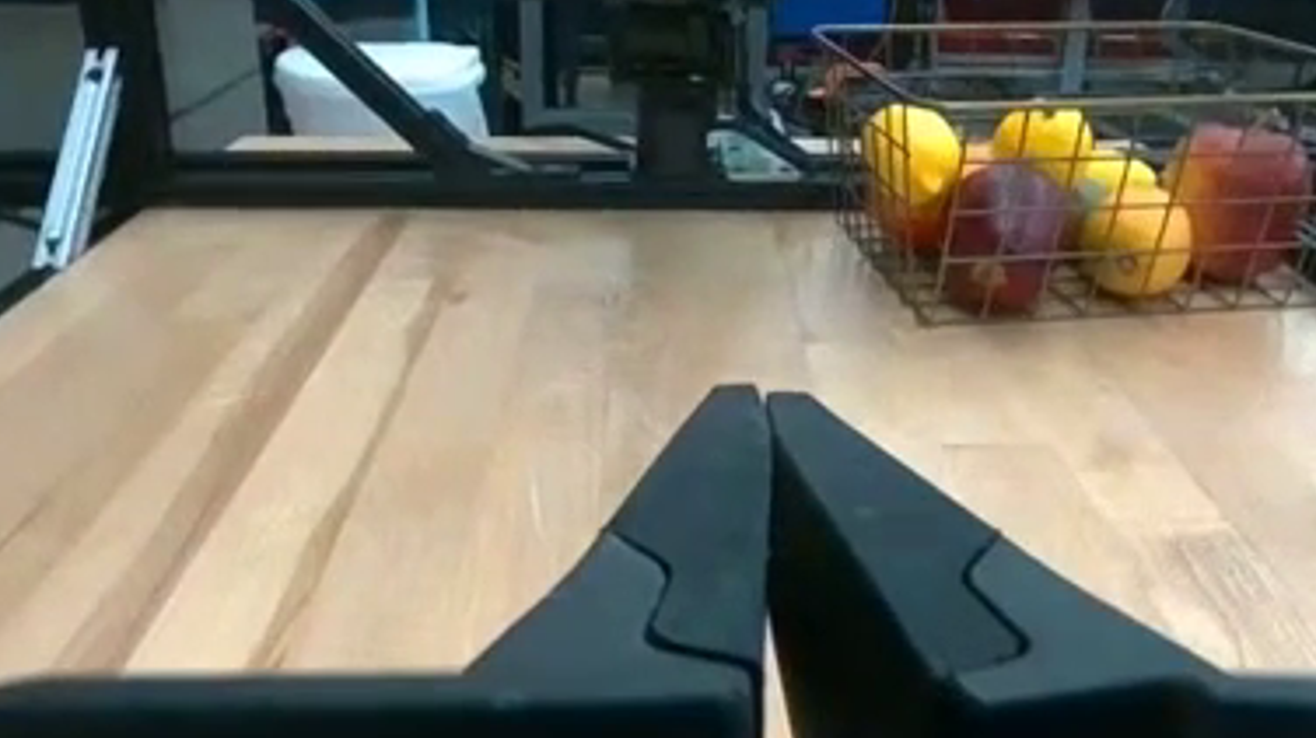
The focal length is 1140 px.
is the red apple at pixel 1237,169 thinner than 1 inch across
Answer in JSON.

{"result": false}

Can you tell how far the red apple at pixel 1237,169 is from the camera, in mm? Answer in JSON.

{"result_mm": 615}

